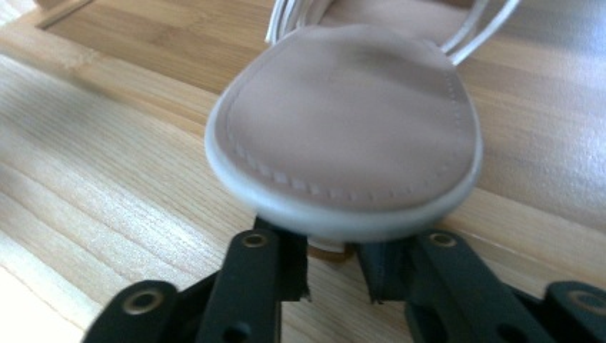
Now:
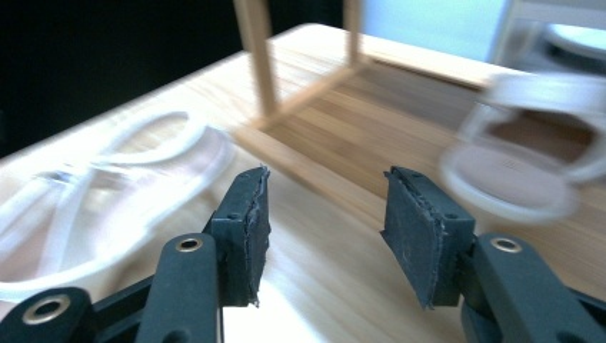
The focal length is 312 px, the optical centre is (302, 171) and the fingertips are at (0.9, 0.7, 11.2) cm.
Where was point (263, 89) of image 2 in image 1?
out of view
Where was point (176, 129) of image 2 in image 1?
out of view
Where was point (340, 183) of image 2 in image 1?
[146, 79]
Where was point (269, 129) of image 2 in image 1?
[49, 24]
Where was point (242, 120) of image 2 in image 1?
[12, 18]
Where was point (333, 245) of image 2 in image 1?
[132, 165]
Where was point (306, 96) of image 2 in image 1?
out of view
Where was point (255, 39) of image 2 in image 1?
out of view
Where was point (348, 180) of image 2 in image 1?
[158, 74]
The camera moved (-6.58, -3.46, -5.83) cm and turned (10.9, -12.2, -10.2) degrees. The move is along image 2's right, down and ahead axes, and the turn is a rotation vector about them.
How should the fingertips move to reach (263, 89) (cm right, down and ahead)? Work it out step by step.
Match in image 1: out of view, so can't triangulate
Estimated depth ≈ 28.5 cm
Right of the camera = (x - centre x) × depth / focal length = (263 - 302) × 28.5 / 312 = -3.6 cm
Down from the camera = (y - centre y) × depth / focal length = (89 - 171) × 28.5 / 312 = -7.5 cm
Offset = (right, down, depth) - fingertips = (-3.6, -7.5, 28.5) - (0.9, 0.7, 11.2) = (-4.5, -8.2, 17.3) cm
Between the fingers? no
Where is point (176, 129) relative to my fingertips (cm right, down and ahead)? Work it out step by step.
Match in image 1: out of view, so can't triangulate
Estimated depth ≈ 32.5 cm
Right of the camera = (x - centre x) × depth / focal length = (176 - 302) × 32.5 / 312 = -13.1 cm
Down from the camera = (y - centre y) × depth / focal length = (129 - 171) × 32.5 / 312 = -4.4 cm
Offset = (right, down, depth) - fingertips = (-13.1, -4.4, 32.5) - (0.9, 0.7, 11.2) = (-14.0, -5.1, 21.3) cm
Between the fingers? no
